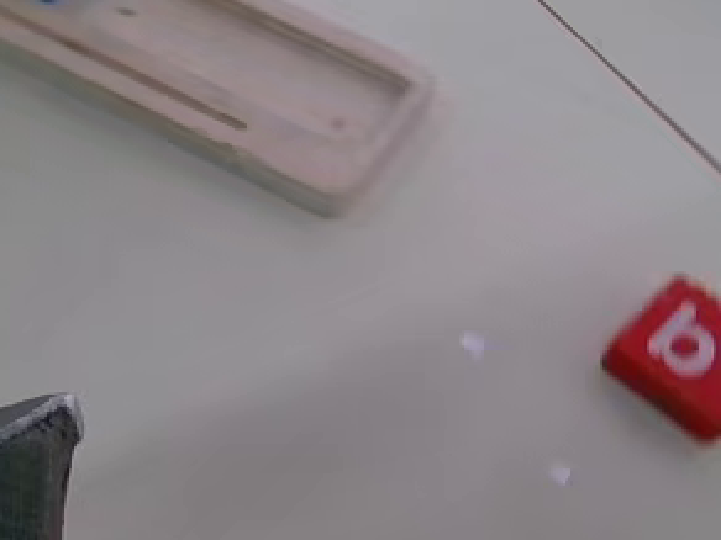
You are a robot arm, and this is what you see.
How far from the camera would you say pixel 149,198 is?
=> I'd say 22.4cm.
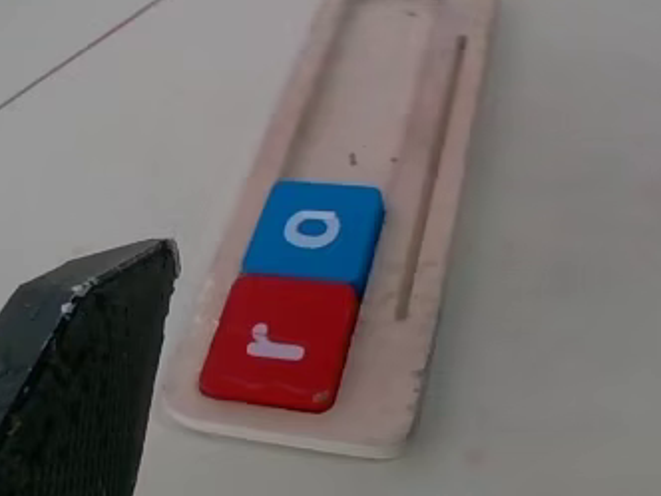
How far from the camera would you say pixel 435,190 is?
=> I'd say 19.4cm.
